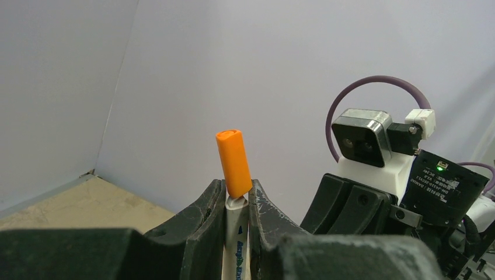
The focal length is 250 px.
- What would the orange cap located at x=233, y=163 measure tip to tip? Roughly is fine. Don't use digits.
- thirty-two millimetres
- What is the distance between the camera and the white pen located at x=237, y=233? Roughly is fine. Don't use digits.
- one hundred twenty millimetres
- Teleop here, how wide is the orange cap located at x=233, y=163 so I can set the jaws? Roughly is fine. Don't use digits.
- twelve millimetres
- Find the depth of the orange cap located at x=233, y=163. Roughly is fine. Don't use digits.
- one hundred fifteen millimetres
